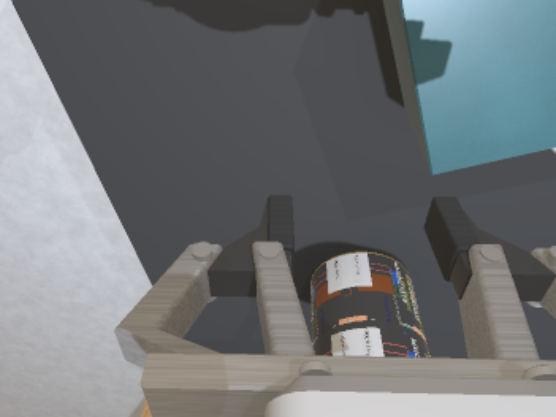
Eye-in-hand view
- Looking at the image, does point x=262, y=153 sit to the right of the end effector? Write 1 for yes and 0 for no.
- 0
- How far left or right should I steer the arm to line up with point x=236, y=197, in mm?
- The sideways correction needed to align the end effector with point x=236, y=197 is 46 millimeters left.
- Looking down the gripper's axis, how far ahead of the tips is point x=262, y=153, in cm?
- Depth-wise, along the approach, point x=262, y=153 lies in front of the fingers by 12.5 centimeters.
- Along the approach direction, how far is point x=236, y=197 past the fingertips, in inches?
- Looking down the gripper's axis, the fingertips are behind point x=236, y=197 by 5.0 inches.
